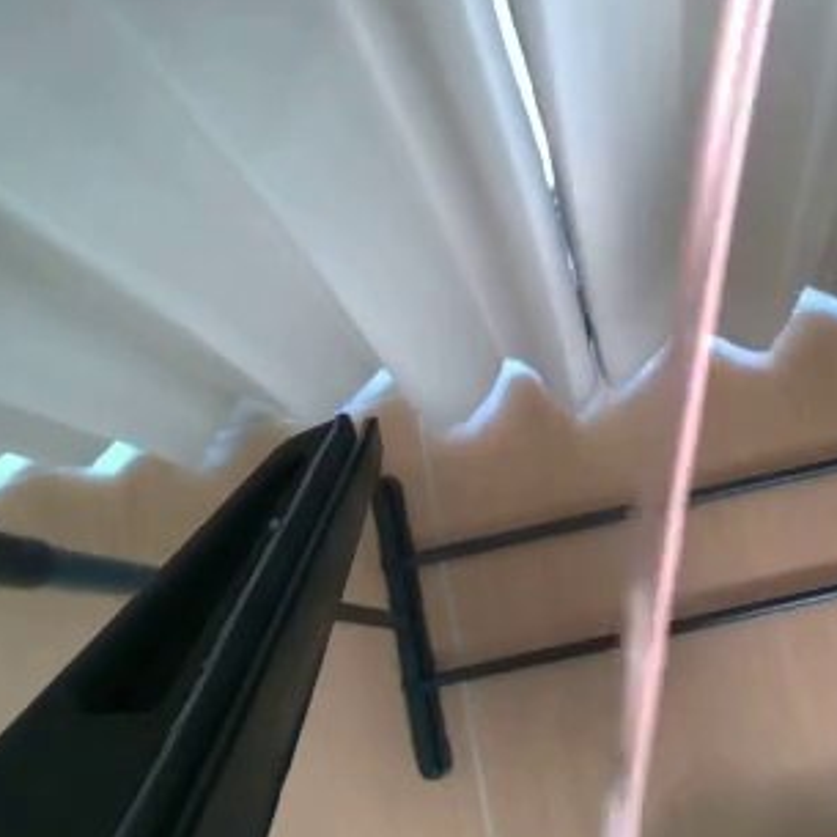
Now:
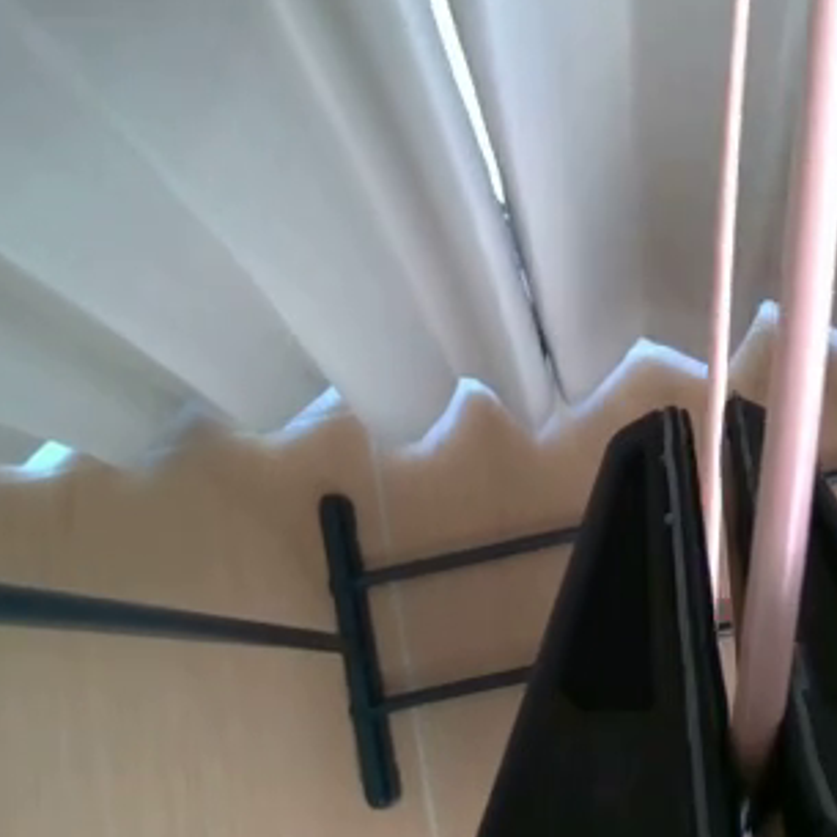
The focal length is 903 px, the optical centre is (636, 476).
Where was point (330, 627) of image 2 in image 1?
[383, 604]
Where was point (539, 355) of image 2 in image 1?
[583, 336]
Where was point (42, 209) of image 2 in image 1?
[120, 203]
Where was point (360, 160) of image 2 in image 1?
[418, 150]
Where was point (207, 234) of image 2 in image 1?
[271, 224]
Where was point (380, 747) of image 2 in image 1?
[431, 721]
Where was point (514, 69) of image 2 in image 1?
[569, 61]
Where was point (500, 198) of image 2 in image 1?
[550, 179]
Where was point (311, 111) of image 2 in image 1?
[373, 104]
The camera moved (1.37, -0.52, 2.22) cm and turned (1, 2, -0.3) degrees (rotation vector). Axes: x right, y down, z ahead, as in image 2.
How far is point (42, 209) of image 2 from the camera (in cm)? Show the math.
Same point in image 1: (120, 203)
Lens distortion: too large to triangulate
Estimated depth ≈ 59.8 cm
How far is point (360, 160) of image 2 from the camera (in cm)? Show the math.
Same point in image 1: (418, 150)
Lens distortion: small
Corrected for the turn = (418, 150) rotated by (-1, -2, 0.3) degrees = (387, 164)
Disparity in x = 387 - 360 = 27 px
Pixels from centre = 387 - 636 = -249 px
Depth = (focal length * move right - pixels from centre * move ahead) / disparity = (903 * 1.37 - (-249) * 2.22) / 27 = (1237.11 - (-552.78)) / 27 = 1789.89 / 27 = 66.3 cm
